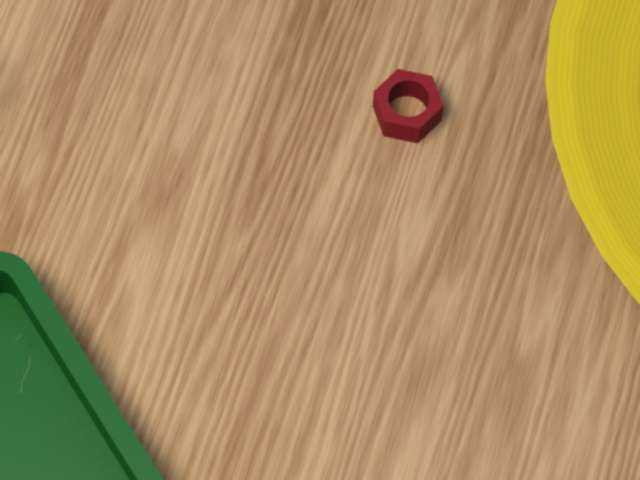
[INFO] the nut near (x=409, y=88) depth: 0.708 meters
[INFO] depth of the surface at (x=414, y=34): 0.722 meters
[INFO] viewer distance to the surface at (x=124, y=322): 0.678 meters
[INFO] the surface at (x=618, y=259) depth (from camera): 0.667 meters
[INFO] the surface at (x=94, y=63) camera range: 0.716 meters
[INFO] depth of the surface at (x=635, y=231): 0.675 meters
[INFO] range the surface at (x=414, y=34) to the nut near (x=409, y=88): 0.023 meters
[INFO] measured depth of the surface at (x=75, y=205): 0.694 meters
